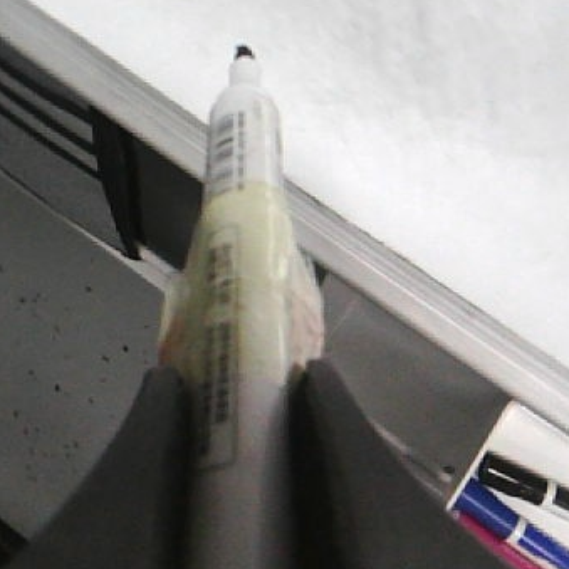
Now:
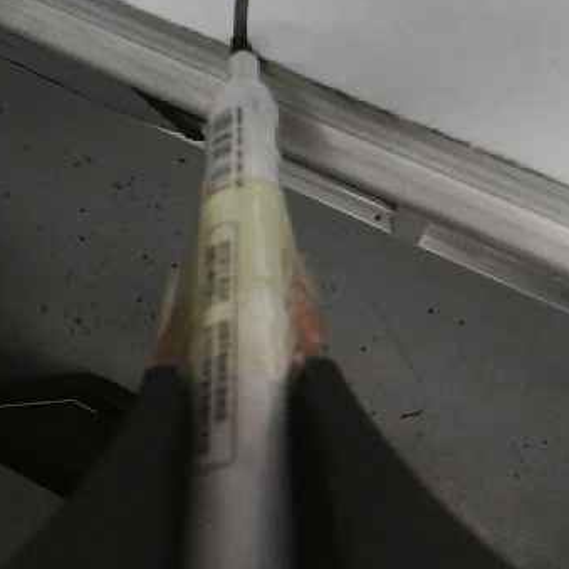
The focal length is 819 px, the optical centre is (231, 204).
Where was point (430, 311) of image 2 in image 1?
hidden
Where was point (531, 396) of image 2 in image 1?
out of view
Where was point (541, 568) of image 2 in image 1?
out of view
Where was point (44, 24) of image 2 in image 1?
[133, 118]
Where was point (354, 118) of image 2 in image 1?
[319, 216]
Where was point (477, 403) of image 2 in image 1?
out of view
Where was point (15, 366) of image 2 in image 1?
out of view
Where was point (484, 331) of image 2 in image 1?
hidden
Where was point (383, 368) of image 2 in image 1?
hidden
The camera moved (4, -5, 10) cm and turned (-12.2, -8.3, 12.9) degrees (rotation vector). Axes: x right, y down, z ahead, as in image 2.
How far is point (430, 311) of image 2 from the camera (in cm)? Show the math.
Match in image 1: hidden, so can't triangulate
Depth by eye ≈ 99.4 cm
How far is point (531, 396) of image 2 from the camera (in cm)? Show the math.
Match in image 1: out of view, so can't triangulate
Depth by eye ≈ 96.4 cm
